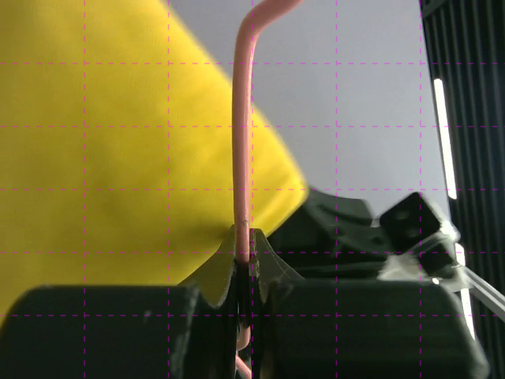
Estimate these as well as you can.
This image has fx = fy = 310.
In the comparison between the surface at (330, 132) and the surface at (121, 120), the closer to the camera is the surface at (121, 120).
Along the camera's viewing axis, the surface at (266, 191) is sixteen centimetres out.
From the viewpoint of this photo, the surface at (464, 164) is two hundred thirty-five centimetres away.
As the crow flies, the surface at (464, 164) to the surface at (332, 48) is two hundred thirteen centimetres.
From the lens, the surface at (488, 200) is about two hundred twenty-two centimetres away.
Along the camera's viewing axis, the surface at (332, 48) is seventy-seven centimetres out.
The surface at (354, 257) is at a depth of nineteen centimetres.
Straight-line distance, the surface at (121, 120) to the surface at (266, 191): eight centimetres.
